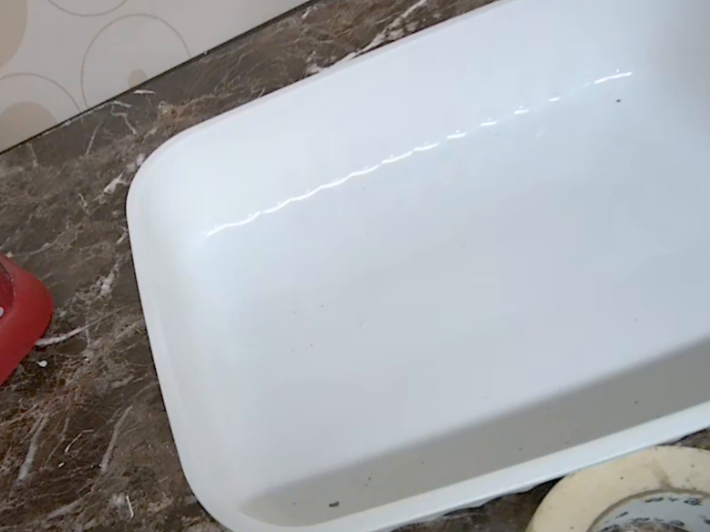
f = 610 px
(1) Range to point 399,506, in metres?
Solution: 0.235
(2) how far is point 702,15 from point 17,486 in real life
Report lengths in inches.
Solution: 18.1
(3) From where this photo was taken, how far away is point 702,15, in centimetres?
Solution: 42.0
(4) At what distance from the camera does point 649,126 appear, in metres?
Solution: 0.445
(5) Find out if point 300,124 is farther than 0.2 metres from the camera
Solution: Yes.
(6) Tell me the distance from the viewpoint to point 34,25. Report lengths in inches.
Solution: 19.3
